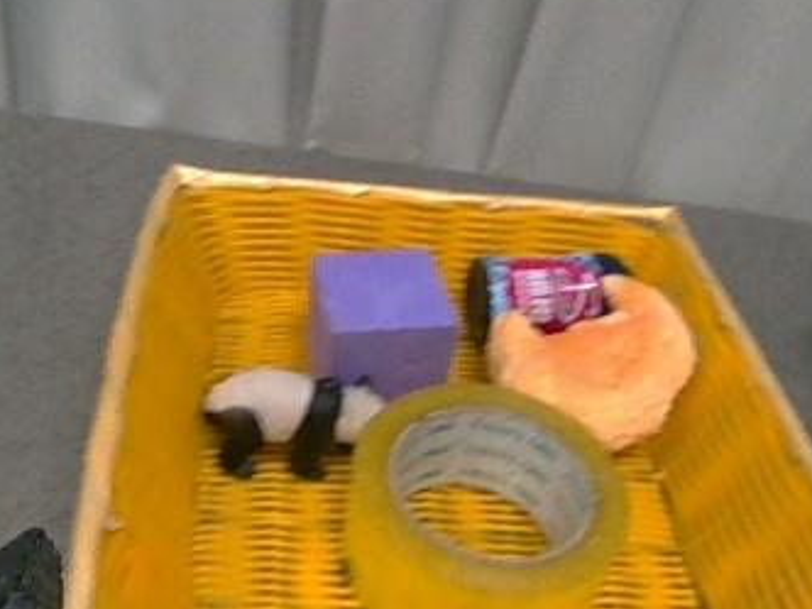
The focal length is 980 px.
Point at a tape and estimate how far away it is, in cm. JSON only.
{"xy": [475, 607], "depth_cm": 35.0}
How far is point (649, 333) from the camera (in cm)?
44.9
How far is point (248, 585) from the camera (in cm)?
38.9
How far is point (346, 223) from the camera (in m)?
0.52
